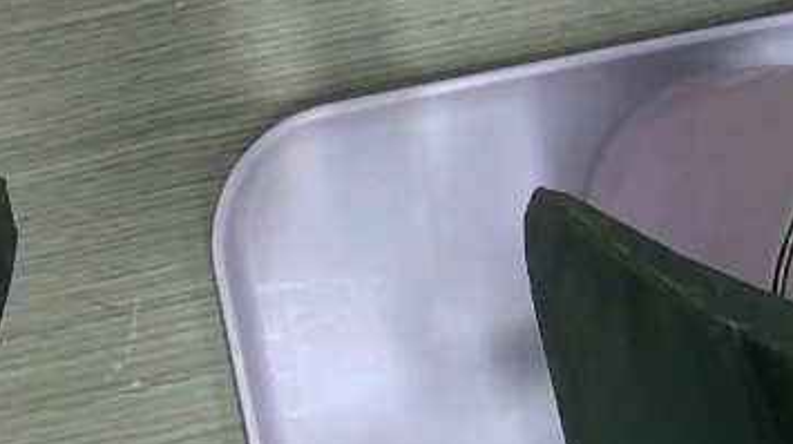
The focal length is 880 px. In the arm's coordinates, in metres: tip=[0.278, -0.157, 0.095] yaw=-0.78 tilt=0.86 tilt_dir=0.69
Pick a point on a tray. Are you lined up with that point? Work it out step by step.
Tray: pixel (392, 369)
Spot straight below the gripper: (236, 164)
Error right in the image ~ 0.044 m
Error up in the image ~ -0.057 m
Image right, in the arm's axes = (cos(yaw), sin(yaw)) = (cos(-0.78), sin(-0.78)) = (0.711, -0.703)
Image up, in the arm's axes = (-sin(yaw), cos(yaw)) = (0.703, 0.711)
Move = error right * image right + error up * image up = 0.044 * (0.711, -0.703) + (-0.057) * (0.703, 0.711) = (-0.009, -0.071) m
New position = tip + move = (0.278, -0.157) + (-0.009, -0.071) = (0.269, -0.228) m
Distance to move = sqrt((-0.009)**2 + (-0.071)**2) = 0.072 m
Lined up (within 0.02 m)? 0.072 >= 0.02, so no
